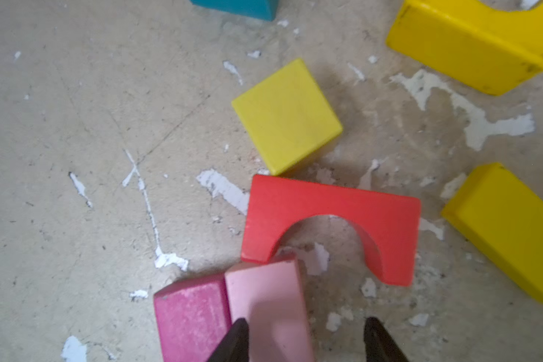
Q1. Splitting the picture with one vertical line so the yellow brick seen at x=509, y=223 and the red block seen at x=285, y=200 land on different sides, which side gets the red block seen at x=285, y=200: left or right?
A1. Left

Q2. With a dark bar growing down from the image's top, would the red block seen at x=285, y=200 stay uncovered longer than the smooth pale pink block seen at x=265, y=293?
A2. No

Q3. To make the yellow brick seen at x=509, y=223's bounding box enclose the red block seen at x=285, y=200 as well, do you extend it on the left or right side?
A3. Left

